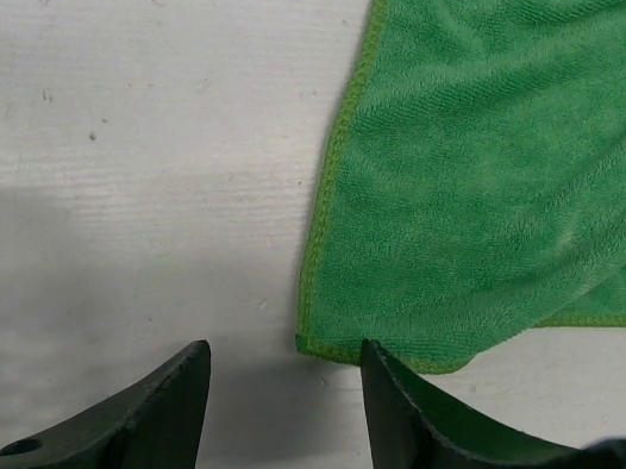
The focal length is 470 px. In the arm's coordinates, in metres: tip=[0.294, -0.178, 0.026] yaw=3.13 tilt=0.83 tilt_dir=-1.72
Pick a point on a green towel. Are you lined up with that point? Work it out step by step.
Green towel: at (501, 191)
Where the gripper would land, going straight down: (282, 341)
Offset right in the picture ≈ 0.082 m
Offset up in the picture ≈ 0.055 m
Picture right, in the arm's axes = (cos(yaw), sin(yaw)) = (cos(3.13), sin(3.13)) = (-1.000, 0.012)
Picture up, in the arm's axes = (-sin(yaw), cos(yaw)) = (-0.012, -1.000)
Move = offset right × picture right + offset up × picture up = 0.082 × (-1.000, 0.012) + 0.055 × (-0.012, -1.000) = (-0.083, -0.054) m
Goal = tip + move = (0.294, -0.178) + (-0.083, -0.054) = (0.211, -0.232) m
Distance to move = √((-0.083)² + (-0.054)²) = 0.099 m
Lined up (within 0.02 m)? 0.099 ≥ 0.02, so no
